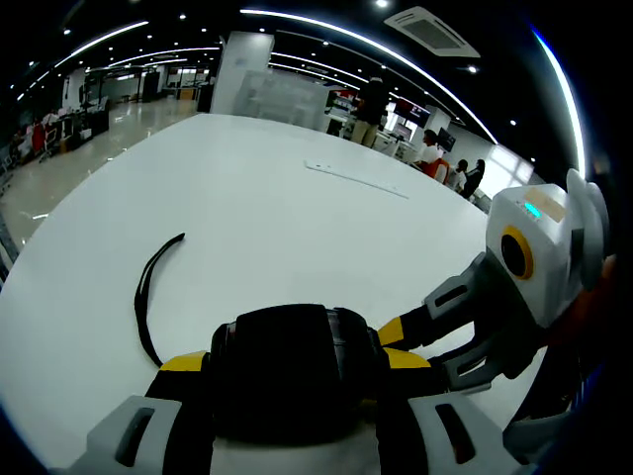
Operator: How much distance separates the camera from the surface at (433, 165)?
Robot: about 2676 mm
Operator: Report the depth value at the surface at (304, 146).
Robot: about 578 mm
Operator: The surface at (170, 281) and the surface at (342, 143): distance?
Robot: about 858 mm
